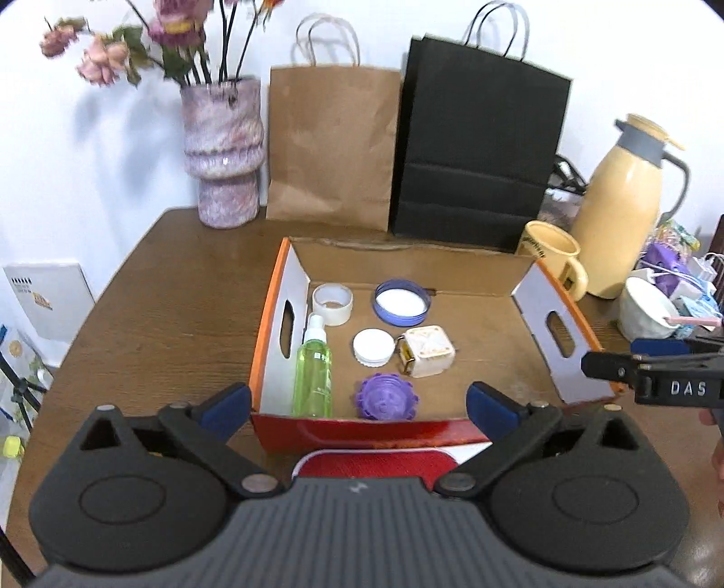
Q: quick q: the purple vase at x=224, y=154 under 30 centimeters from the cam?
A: No
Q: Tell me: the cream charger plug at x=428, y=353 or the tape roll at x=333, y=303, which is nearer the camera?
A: It's the cream charger plug.
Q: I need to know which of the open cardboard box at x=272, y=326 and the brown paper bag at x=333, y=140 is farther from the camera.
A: That's the brown paper bag.
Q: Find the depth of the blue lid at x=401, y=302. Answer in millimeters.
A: About 398 millimeters.
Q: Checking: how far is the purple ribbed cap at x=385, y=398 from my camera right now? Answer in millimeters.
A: Estimated at 282 millimeters.
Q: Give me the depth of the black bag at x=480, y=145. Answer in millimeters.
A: The depth is 446 millimeters.
